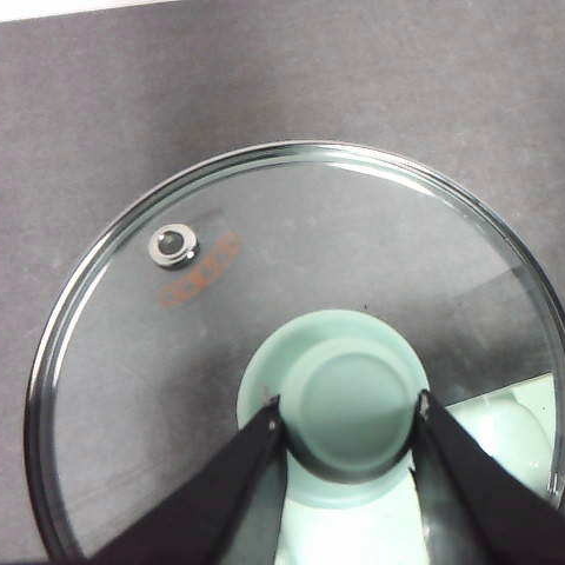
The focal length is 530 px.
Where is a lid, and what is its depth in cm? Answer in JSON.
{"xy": [107, 418], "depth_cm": 35.5}
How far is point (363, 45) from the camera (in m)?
0.470
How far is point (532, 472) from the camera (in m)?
0.316
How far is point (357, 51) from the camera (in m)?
0.467
